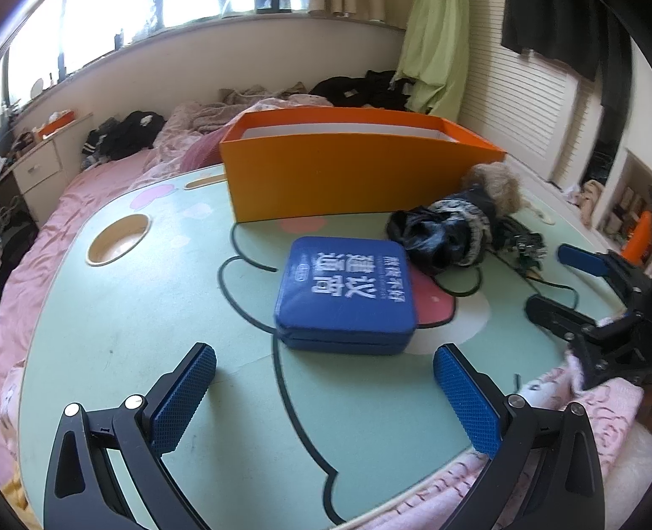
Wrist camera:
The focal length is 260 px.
Q: what is distance of the point at (x=399, y=140) to the camera
A) 158 millimeters
B) 229 millimeters
C) 333 millimeters
A: A)
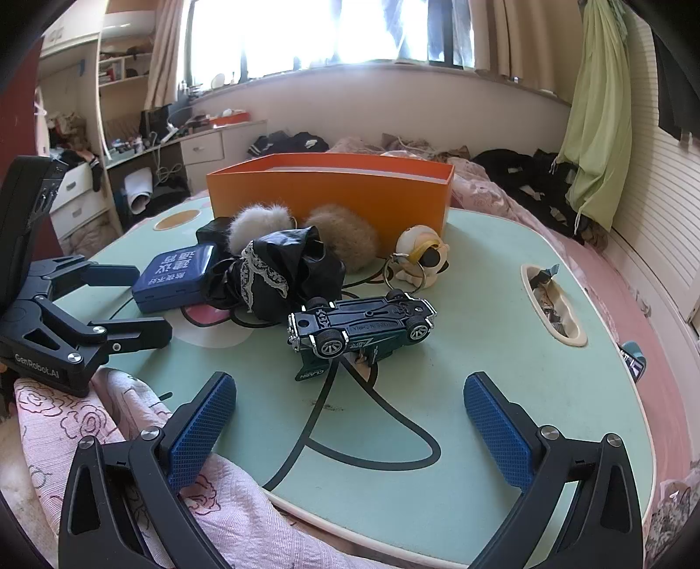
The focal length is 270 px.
Q: what is distance of the point at (x=120, y=362) to the camera
A) 71 millimeters
B) 246 millimeters
C) 38 millimeters
D) 132 millimeters
A: D)
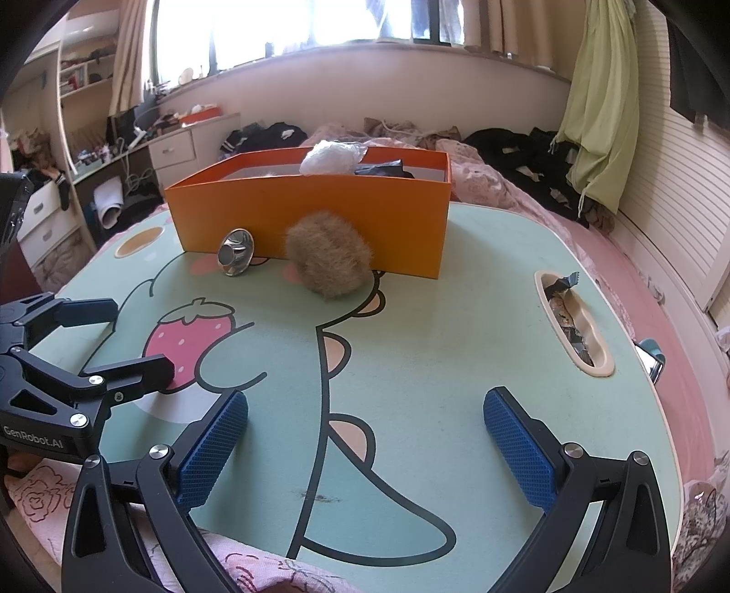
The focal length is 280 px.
Q: what is distance of the point at (x=165, y=231) to the camera
A) 302 millimeters
B) 162 millimeters
C) 565 millimeters
D) 87 millimeters
A: A)
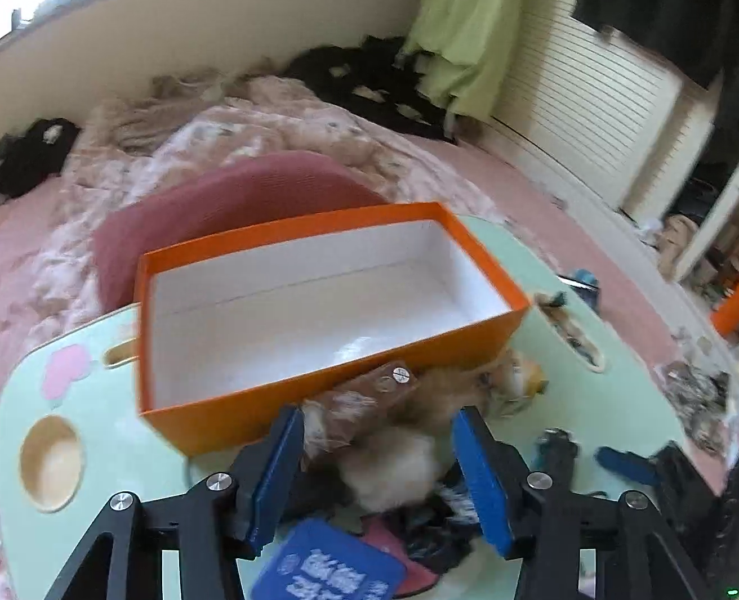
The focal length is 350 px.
Q: what is distance of the point at (x=364, y=262) to the camera
A) 81 millimeters
B) 293 millimeters
C) 154 millimeters
A: B)
